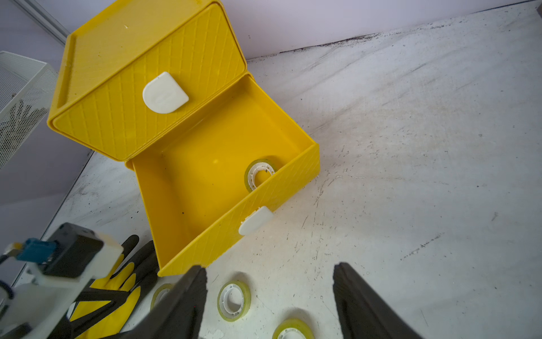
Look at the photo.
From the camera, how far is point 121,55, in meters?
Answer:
Point 121,55 sits about 0.190 meters away.
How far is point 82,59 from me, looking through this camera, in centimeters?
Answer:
That's 22.5 centimeters.
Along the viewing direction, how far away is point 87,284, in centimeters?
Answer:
17.1 centimeters from the camera.
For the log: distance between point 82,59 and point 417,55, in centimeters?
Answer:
roughly 51.7 centimeters
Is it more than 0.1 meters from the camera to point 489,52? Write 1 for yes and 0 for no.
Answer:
1
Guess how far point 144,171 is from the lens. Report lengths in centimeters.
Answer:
24.9 centimeters from the camera.
